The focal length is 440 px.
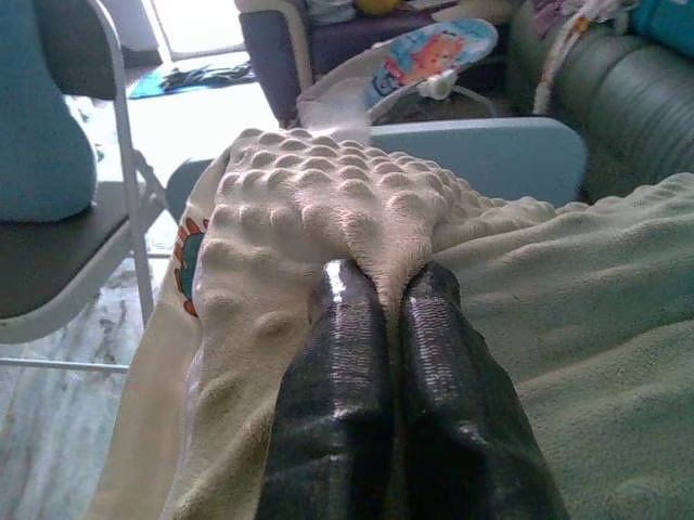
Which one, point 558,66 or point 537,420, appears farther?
point 558,66

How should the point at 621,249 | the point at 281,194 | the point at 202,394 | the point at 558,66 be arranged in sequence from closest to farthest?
1. the point at 202,394
2. the point at 621,249
3. the point at 281,194
4. the point at 558,66

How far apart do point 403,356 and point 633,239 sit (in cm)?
8.4

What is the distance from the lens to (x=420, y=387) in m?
0.062

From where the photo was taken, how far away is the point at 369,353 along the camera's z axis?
64 millimetres

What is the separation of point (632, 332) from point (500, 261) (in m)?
0.035

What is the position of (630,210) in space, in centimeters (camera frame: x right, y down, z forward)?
(8.9, -1.5, 14.0)

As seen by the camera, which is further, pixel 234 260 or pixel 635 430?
pixel 234 260

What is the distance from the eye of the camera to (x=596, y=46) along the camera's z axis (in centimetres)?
103.3

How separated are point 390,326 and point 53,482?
1.005m

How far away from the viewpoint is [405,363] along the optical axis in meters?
0.068

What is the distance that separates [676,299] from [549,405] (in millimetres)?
47

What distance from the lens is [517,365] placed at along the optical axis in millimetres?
100

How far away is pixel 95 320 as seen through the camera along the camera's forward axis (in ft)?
3.572

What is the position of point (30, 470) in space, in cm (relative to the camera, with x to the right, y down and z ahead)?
(-60.3, 40.2, 83.6)

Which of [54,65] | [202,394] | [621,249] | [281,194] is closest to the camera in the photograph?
[202,394]

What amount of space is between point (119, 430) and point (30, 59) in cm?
71.1

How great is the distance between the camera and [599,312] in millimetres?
107

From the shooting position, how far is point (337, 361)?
63 mm

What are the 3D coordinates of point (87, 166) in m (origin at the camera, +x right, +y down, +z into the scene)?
(-0.426, -0.150, 0.716)

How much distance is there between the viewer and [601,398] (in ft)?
0.287

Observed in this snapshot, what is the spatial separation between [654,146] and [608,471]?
0.955m
